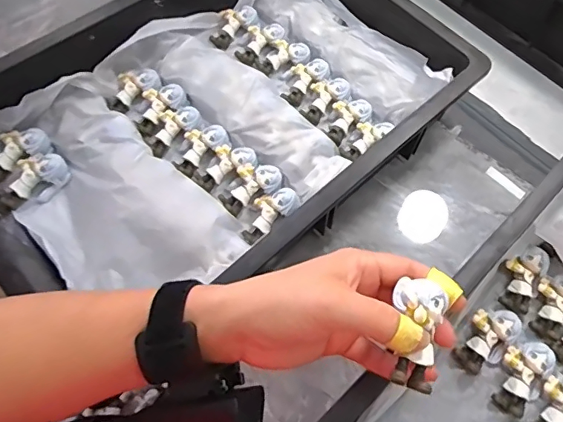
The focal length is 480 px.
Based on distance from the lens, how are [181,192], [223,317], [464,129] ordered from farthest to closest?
[464,129], [181,192], [223,317]

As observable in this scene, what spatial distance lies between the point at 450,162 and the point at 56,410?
400mm

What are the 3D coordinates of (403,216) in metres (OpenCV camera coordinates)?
(0.124, 0.005, 0.480)

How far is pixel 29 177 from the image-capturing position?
0.51 m

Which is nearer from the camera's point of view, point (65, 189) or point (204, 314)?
point (204, 314)

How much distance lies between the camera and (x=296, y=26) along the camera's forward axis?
54.7 cm

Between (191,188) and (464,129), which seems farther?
(464,129)

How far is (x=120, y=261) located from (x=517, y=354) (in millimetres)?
348

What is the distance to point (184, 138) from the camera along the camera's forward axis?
0.50 metres

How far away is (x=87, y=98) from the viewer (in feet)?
1.74

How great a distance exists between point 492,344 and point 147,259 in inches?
11.93

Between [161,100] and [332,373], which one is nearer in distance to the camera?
[332,373]

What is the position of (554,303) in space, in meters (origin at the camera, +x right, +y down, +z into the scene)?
(0.244, 0.083, 0.412)

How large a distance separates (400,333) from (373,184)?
252mm

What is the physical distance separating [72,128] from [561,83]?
547mm

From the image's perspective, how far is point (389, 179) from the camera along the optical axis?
0.49 m

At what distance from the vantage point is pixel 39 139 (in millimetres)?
516

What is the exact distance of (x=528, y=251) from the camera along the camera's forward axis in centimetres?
42.6

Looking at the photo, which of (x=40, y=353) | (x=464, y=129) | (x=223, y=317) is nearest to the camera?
(x=223, y=317)

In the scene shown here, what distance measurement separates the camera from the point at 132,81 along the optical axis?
21.11 inches

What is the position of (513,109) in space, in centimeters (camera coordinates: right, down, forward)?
(26.8, -11.8, 52.1)

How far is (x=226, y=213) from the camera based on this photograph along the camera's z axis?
1.499ft

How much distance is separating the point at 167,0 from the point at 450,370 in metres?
0.46
